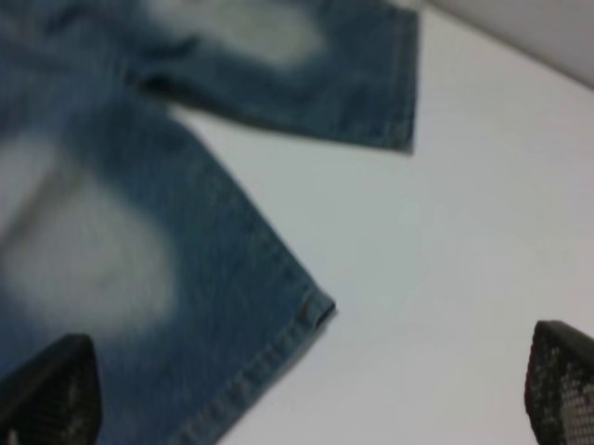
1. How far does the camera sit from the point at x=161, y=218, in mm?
392
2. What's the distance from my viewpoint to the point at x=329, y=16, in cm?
52.1
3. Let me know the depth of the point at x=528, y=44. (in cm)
55.4
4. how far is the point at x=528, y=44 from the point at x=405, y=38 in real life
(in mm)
126
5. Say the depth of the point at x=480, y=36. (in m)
0.555
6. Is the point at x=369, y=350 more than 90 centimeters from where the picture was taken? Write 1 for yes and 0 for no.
0
